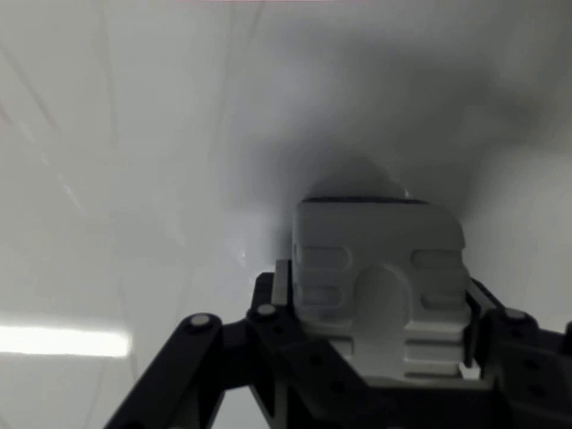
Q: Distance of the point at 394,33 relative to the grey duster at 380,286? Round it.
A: 9 cm
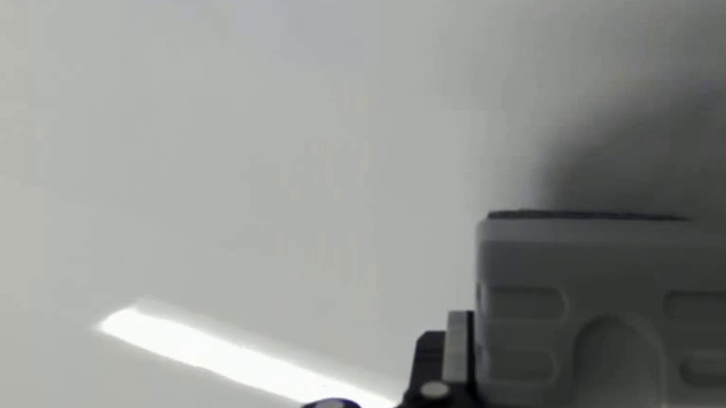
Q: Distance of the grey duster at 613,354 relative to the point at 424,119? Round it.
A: 8 cm
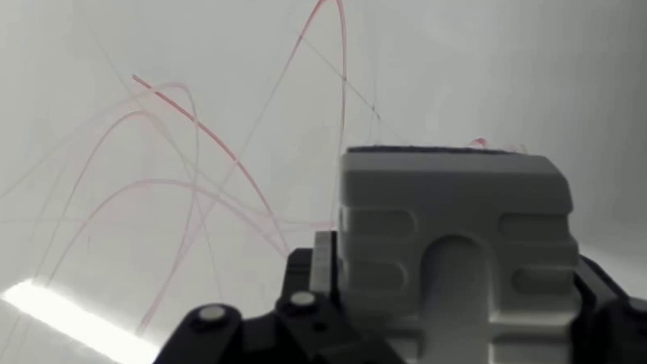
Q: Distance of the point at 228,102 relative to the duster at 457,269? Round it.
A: 21 cm
